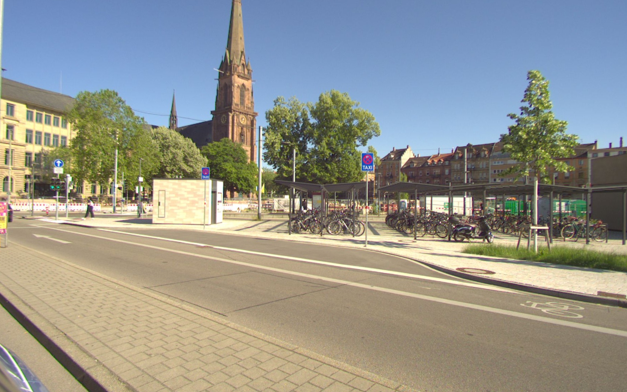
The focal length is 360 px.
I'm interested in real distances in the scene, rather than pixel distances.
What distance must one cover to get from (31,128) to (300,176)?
5440 cm

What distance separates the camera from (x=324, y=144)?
5999cm

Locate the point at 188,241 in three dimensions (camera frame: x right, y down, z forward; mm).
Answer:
(-4853, 1727, 13549)

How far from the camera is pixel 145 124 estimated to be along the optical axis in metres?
65.4

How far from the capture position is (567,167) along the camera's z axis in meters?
11.2

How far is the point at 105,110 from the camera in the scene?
60633 mm

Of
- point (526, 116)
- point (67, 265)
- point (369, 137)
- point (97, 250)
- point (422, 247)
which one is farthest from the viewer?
point (369, 137)

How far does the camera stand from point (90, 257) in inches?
355

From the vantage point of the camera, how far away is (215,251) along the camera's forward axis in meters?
11.1

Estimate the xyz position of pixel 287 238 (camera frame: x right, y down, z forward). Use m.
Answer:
(-1.14, 1.76, 15.19)

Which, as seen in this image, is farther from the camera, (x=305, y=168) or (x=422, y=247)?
(x=305, y=168)

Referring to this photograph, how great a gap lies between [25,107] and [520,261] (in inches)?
3305

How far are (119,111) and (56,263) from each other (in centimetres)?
6646

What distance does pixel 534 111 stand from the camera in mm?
11928

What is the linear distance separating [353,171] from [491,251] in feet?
158

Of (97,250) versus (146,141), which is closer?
(97,250)

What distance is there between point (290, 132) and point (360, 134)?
52.9 ft

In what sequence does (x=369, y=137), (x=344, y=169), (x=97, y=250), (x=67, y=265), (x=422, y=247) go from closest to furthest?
1. (x=67, y=265)
2. (x=97, y=250)
3. (x=422, y=247)
4. (x=344, y=169)
5. (x=369, y=137)

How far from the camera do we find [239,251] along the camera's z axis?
36.9 ft

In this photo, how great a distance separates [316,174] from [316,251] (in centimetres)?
4737

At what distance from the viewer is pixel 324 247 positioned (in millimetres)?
12217

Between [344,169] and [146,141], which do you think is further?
[146,141]

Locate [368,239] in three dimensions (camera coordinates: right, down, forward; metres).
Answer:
(2.49, 1.90, 16.29)
